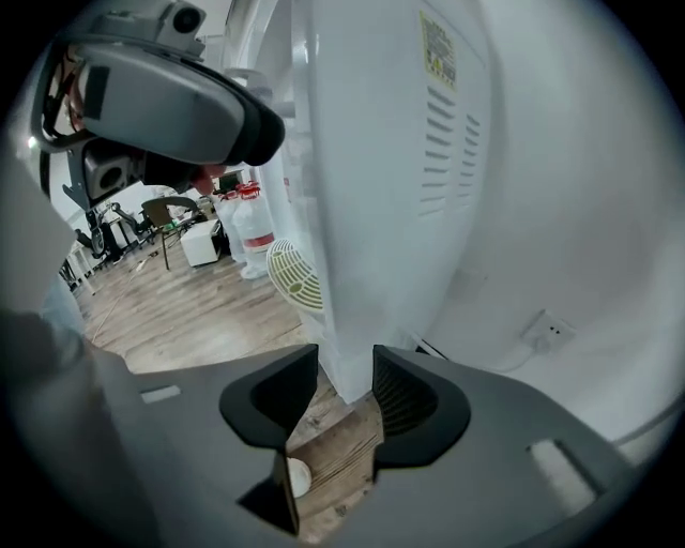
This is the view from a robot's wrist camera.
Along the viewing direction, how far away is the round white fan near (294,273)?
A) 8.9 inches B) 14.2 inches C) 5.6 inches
A)
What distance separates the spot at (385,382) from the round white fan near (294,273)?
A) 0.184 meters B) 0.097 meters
A)
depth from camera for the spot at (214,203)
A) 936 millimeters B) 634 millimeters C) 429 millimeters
A)
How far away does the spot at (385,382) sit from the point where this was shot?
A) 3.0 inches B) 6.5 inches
A)
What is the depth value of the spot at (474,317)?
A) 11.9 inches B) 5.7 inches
A)
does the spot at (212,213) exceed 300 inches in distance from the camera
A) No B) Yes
A)
